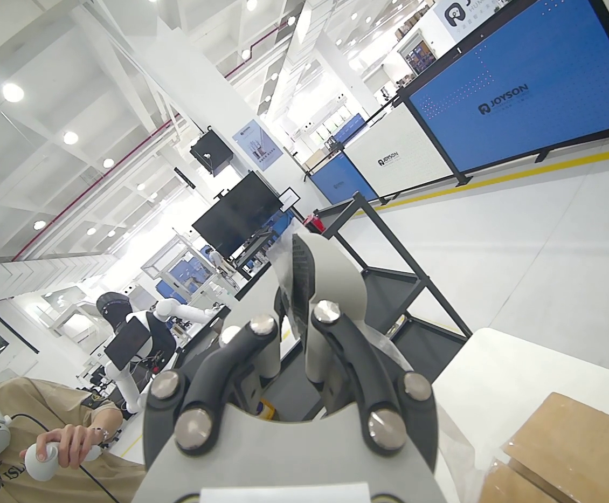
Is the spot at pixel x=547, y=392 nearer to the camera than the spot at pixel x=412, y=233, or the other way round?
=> spot at pixel x=547, y=392
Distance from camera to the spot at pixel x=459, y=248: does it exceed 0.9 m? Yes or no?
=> yes
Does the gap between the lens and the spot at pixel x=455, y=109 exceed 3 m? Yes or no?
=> no
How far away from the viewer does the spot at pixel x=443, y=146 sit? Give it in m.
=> 2.40
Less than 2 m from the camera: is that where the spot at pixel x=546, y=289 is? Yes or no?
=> yes
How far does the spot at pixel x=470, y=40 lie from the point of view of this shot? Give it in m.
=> 1.66
